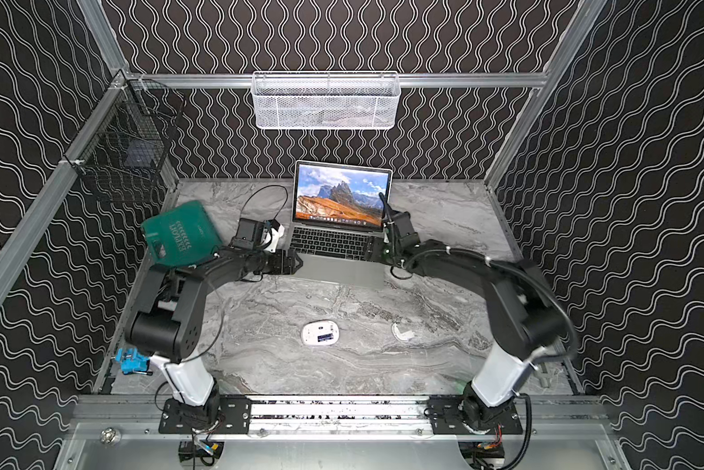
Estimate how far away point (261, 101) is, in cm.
87.9
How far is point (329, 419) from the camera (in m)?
0.76
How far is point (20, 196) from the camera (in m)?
0.62
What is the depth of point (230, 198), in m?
1.18
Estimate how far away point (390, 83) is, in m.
0.94
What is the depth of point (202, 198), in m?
1.19
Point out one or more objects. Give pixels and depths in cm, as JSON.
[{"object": "white wire mesh basket", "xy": [281, 101], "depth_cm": 104.8}, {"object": "black wire basket", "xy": [129, 142], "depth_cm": 99.8}]
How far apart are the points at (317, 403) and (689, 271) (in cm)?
76.0
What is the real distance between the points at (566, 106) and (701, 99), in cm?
34.1
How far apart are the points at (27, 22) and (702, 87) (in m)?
1.22
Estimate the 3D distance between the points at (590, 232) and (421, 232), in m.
0.42
